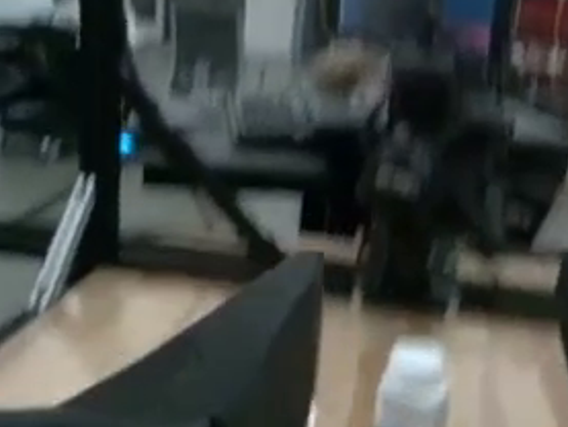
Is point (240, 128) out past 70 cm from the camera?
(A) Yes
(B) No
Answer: A
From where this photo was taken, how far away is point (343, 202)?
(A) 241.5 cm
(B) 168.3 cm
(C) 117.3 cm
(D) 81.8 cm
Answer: C
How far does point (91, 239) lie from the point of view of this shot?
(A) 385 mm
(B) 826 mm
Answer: B
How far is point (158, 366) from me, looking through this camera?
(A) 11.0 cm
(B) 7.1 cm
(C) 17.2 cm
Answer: B
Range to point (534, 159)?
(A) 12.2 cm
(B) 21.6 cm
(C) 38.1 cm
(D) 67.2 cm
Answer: D
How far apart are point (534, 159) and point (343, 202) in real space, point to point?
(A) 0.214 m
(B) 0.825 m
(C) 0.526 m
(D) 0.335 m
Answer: C
